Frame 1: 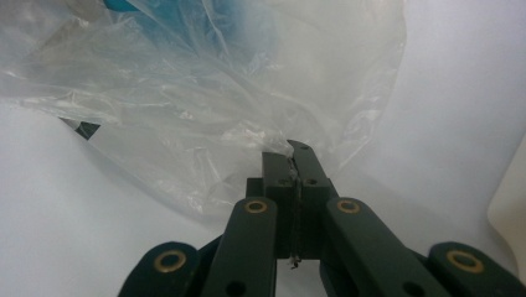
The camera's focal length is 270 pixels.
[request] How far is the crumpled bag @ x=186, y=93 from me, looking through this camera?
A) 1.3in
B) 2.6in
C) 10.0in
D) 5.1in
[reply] D) 5.1in
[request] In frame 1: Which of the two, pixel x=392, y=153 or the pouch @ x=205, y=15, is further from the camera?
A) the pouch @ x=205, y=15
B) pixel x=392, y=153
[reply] A) the pouch @ x=205, y=15
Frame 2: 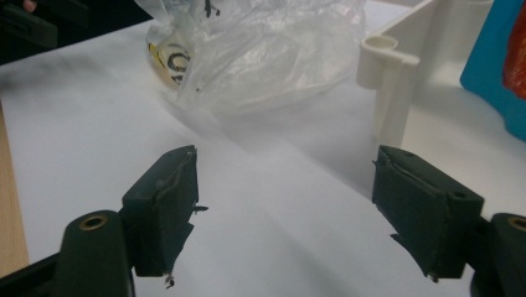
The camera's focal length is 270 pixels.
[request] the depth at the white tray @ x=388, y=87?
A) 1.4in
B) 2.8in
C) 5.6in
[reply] C) 5.6in
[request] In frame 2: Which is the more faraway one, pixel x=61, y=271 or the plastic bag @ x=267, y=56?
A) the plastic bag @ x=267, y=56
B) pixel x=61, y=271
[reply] A) the plastic bag @ x=267, y=56
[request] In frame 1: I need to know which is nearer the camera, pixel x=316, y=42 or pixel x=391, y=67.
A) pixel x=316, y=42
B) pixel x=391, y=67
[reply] B) pixel x=391, y=67
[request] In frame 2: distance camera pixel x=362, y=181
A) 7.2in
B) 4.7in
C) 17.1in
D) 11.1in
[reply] A) 7.2in
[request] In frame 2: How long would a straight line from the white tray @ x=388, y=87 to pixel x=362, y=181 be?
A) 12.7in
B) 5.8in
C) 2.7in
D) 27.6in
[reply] C) 2.7in
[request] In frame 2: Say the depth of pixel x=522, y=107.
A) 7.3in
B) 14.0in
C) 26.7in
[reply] A) 7.3in
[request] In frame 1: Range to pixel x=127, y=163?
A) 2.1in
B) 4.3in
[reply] B) 4.3in
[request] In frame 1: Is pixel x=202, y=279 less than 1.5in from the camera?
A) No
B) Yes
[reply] A) No
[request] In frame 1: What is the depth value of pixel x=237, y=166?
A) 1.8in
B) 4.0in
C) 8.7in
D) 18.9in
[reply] B) 4.0in
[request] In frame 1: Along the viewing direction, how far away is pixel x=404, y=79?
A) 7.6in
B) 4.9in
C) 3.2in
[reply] B) 4.9in
